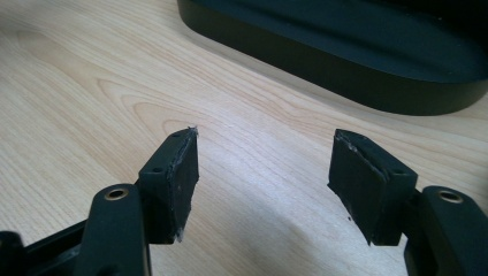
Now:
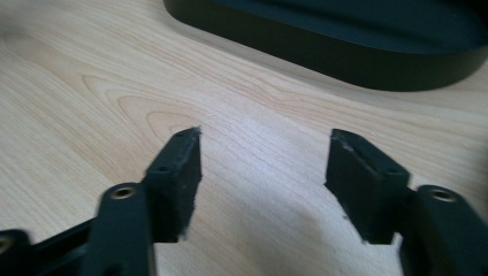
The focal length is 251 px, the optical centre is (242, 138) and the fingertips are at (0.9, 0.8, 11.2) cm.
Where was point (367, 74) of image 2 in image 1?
[379, 96]
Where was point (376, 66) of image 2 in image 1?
[389, 89]
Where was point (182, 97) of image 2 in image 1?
[198, 107]
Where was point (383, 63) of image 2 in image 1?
[395, 88]
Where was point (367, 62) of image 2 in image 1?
[380, 86]
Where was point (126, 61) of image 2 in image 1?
[141, 68]
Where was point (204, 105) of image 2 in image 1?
[220, 116]
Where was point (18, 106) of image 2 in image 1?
[32, 106]
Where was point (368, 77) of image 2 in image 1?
[379, 99]
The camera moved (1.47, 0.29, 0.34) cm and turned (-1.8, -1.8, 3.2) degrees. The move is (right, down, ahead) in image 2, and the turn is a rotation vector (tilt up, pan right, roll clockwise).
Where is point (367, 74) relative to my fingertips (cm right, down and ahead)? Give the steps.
In image 1: (379, 96)
Lens distortion: small
Corrected for the turn = (379, 96) rotated by (1.8, 1.8, -3.2) degrees = (387, 79)
Parallax in x = 387 − 367 = 20 px
Pixels from centre = 387 − 242 = 145 px
Depth = (focal length × move right − pixels from centre × move ahead) ÷ parallax = (251 × 1.47 − 145 × 0.34) ÷ 20 = (368.97 − 49.3) ÷ 20 = 319.67 ÷ 20 = 16.0 cm
Right of the camera = (x − centre x) × depth ÷ focal length = (367 − 242) × 16.0 ÷ 251 = 8.0 cm
Down from the camera = (y − centre y) × depth ÷ focal length = (74 − 138) × 16.0 ÷ 251 = -4.1 cm
Offset = (right, down, depth) − fingertips = (8.0, -4.1, 16.0) − (0.9, 0.8, 11.2) = (7.1, -4.9, 4.8) cm
Would the fingertips close on that exact spot? no
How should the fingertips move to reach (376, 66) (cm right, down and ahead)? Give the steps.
In image 1: (389, 89)
Lens distortion: small
Corrected for the turn = (389, 89) rotated by (1.8, 1.8, -3.2) degrees = (398, 71)
Parallax in x = 398 − 376 = 22 px
Pixels from centre = 398 − 242 = 156 px
Depth = (focal length × move right − pixels from centre × move ahead) ÷ parallax = (251 × 1.47 − 156 × 0.34) ÷ 22 = (368.97 − 53.04) ÷ 22 = 315.93 ÷ 22 = 14.4 cm
Right of the camera = (x − centre x) × depth ÷ focal length = (376 − 242) × 14.4 ÷ 251 = 7.7 cm
Down from the camera = (y − centre y) × depth ÷ focal length = (66 − 138) × 14.4 ÷ 251 = -4.1 cm
Offset = (right, down, depth) − fingertips = (7.7, -4.1, 14.4) − (0.9, 0.8, 11.2) = (6.8, -4.9, 3.2) cm
Would the fingertips close on that exact spot? no
